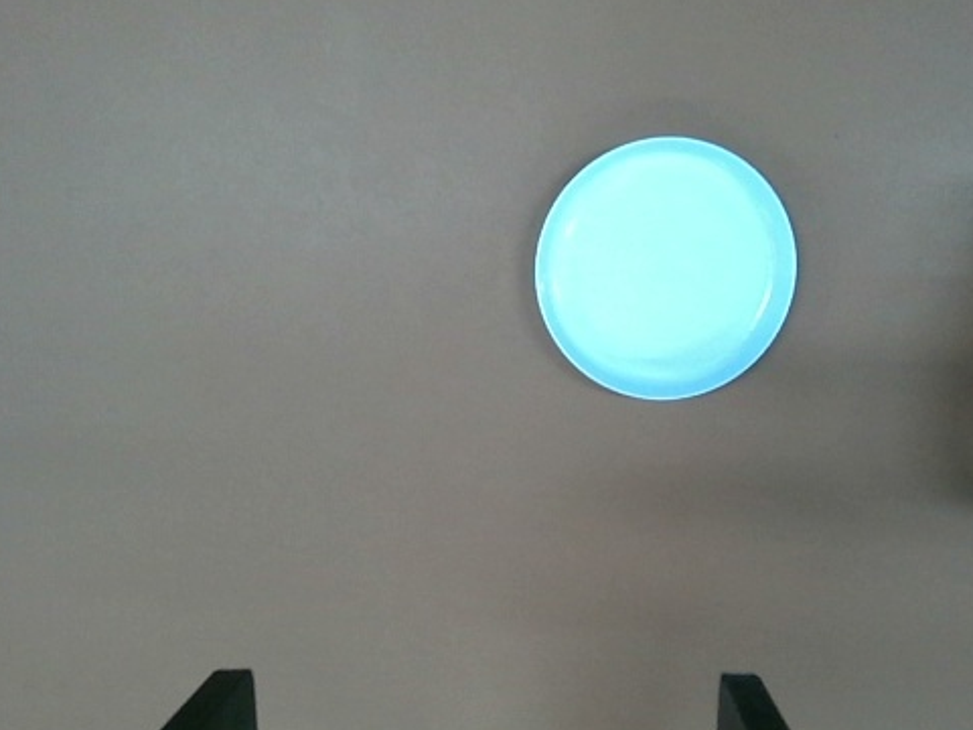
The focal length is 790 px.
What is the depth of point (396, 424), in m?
0.615
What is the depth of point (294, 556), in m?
0.643
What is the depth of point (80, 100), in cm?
57.8
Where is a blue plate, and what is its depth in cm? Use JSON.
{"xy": [665, 244], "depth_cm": 56.7}
